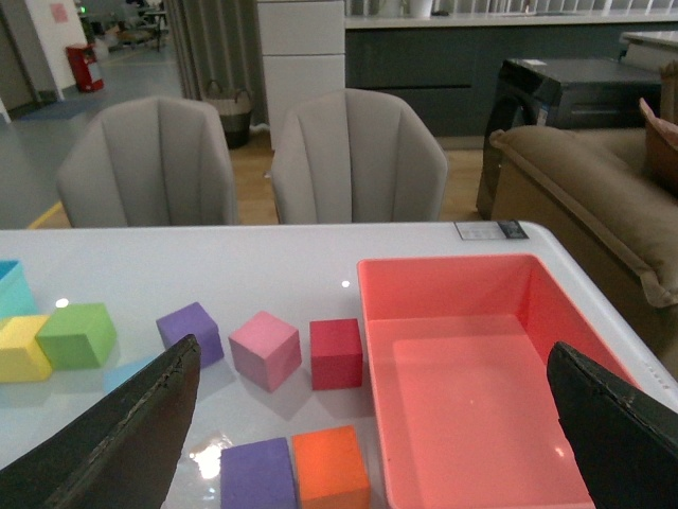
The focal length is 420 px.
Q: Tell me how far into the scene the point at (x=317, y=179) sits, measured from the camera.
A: around 44.4 in
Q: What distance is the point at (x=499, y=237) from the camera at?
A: around 33.0 in
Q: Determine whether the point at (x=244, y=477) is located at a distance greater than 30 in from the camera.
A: no
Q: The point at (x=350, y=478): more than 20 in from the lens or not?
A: no
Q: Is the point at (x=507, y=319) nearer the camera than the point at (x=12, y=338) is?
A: no
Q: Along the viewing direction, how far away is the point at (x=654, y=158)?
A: around 48.3 in
